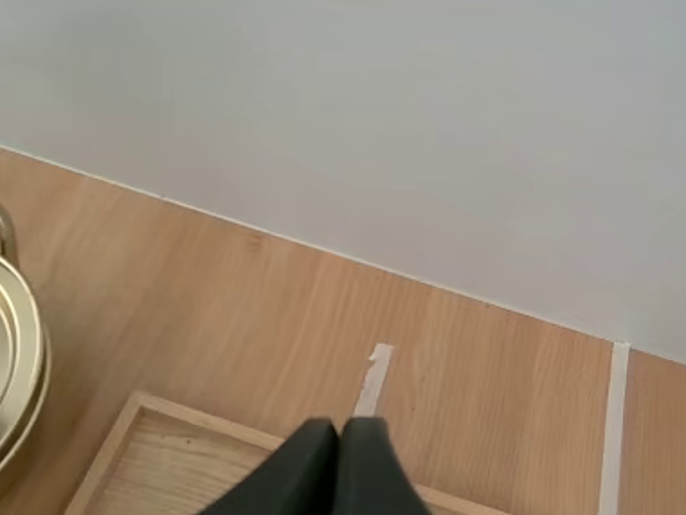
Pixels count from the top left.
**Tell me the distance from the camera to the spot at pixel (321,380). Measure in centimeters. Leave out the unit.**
45.4

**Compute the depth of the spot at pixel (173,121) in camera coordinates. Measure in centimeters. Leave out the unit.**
45.1

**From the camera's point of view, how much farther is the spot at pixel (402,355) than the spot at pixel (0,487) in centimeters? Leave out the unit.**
9.0

